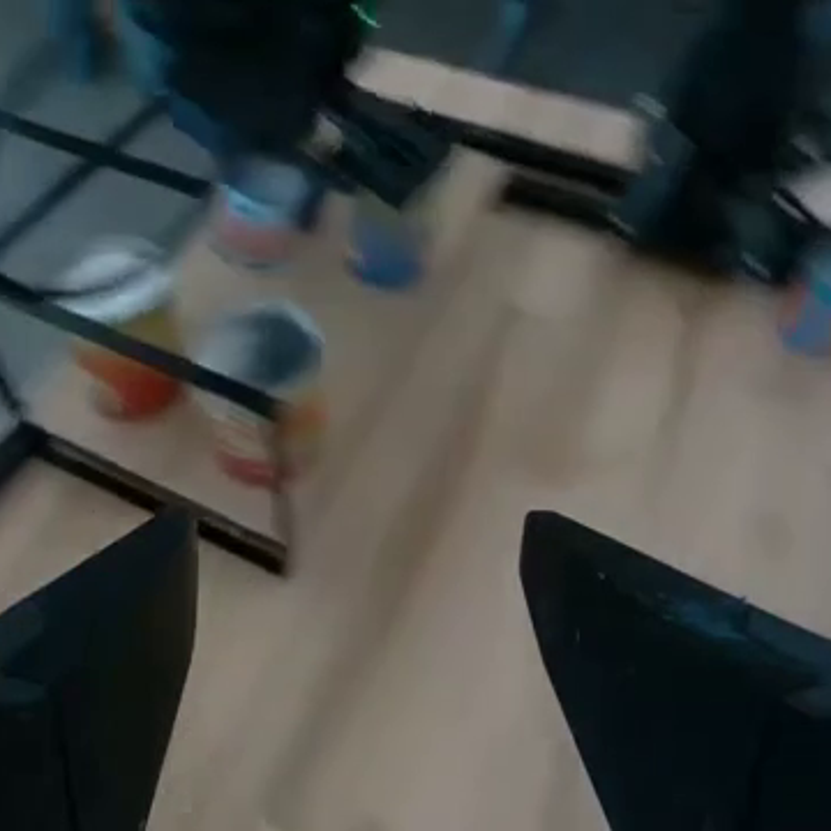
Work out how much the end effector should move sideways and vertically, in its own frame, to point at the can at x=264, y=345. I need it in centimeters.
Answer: left 3.4, down 4.1
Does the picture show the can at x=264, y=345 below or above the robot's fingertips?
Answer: above
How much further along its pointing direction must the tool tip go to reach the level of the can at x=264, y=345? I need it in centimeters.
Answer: 29.0
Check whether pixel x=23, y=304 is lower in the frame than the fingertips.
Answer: no
